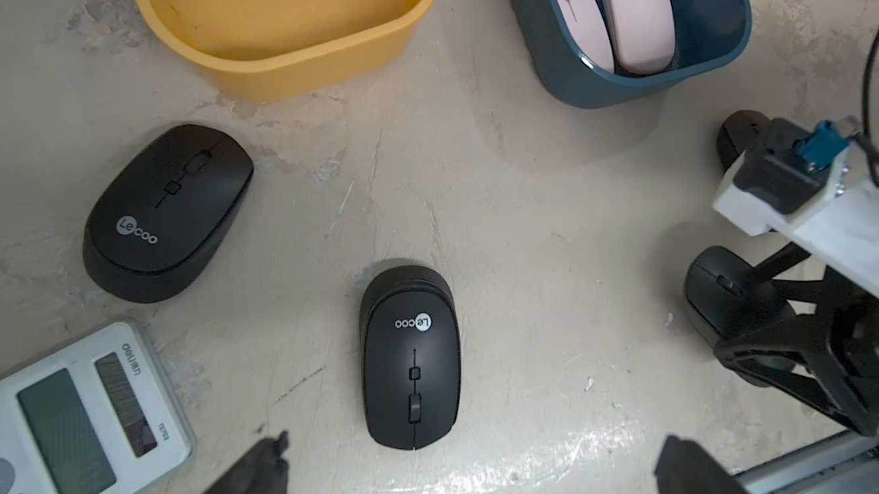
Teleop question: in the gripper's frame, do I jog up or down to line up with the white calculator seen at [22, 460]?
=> It's down in the gripper's frame.
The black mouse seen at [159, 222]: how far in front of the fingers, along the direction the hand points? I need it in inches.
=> Close to 5.7in.
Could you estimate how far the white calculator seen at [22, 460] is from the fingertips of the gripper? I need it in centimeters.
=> 25.2cm away.
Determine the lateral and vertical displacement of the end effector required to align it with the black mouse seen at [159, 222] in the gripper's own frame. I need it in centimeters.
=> The gripper should go 17.0cm to the left and 2.3cm down.
